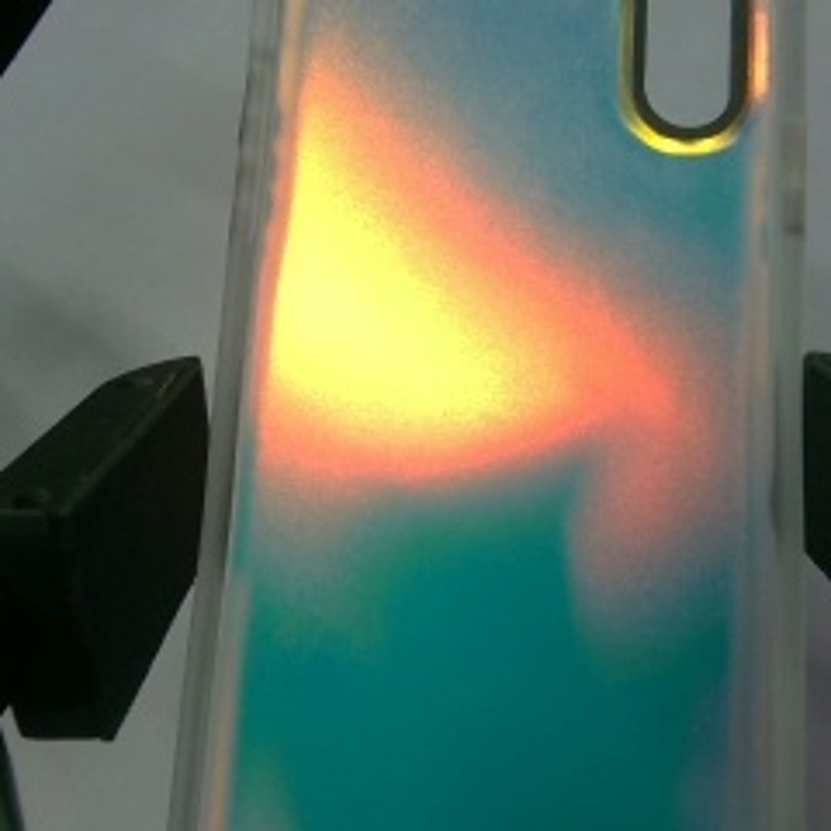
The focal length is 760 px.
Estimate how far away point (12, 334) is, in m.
0.30
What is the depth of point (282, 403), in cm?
8.3
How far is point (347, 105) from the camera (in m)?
0.09
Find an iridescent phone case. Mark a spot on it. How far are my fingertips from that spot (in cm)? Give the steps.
Where the fingertips would meet: pixel (504, 458), depth ≈ 11.2 cm
Iridescent phone case: pixel (493, 656), depth ≈ 8.1 cm
Ahead = object depth - fingertip depth = 8.1 - 11.2 = -3.1 cm
Right of the fingertips ≈ -0.4 cm
Down from the fingertips ≈ 1.9 cm
Distance = √(ahead² + right² + down²) = √((-3.1)² + (-0.4)² + 1.9²) = 3.7 cm
